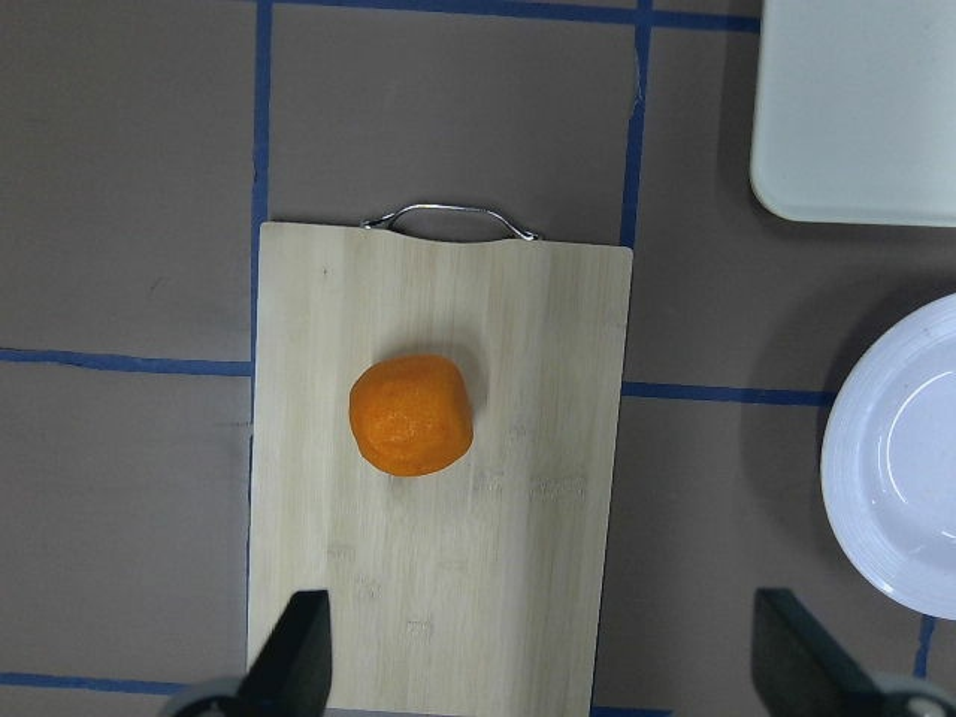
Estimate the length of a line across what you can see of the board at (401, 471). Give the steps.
Actual size ~ 24.2 cm
Opposite edges: (252, 461), (610, 487)
Apparent size = sqrt((610 - 252)**2 + (487 - 461)**2) = 359 px
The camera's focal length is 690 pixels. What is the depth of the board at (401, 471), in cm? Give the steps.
Depth = focal length * actual size / apparent size = 690 * 24.2 / 359 = 46.5 cm
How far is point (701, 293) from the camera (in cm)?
46.1
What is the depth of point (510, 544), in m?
0.472
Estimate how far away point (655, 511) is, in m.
0.480
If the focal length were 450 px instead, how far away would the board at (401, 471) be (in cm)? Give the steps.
Depth = focal length * actual size / apparent size = 450 * 24.2 / 359 = 30.3 cm
